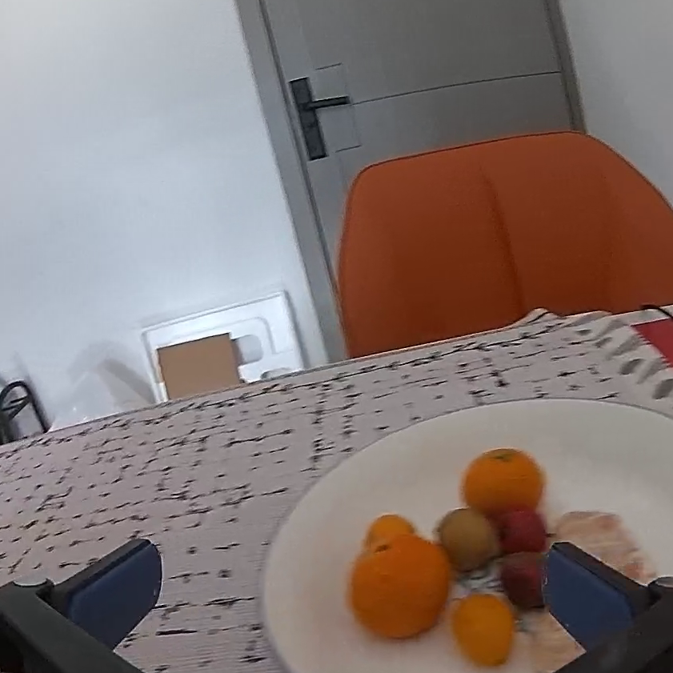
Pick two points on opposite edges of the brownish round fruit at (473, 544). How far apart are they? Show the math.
Physical span ≈ 2.6 cm
Edge pixels: (452, 512), (485, 563)
Span in the image = √((485 − 452)² + (563 − 512)²) = 61 px
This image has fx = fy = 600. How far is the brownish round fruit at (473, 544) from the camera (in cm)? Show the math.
Depth = focal length × physical span / span in the image = 600 × 2.6 / 61 = 25.6 cm
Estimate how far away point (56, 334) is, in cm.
176.1
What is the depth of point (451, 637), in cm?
21.9
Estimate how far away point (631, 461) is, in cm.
25.8
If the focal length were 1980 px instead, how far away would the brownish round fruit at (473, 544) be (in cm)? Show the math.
Depth = focal length × physical span / span in the image = 1980 × 2.6 / 61 = 84.4 cm
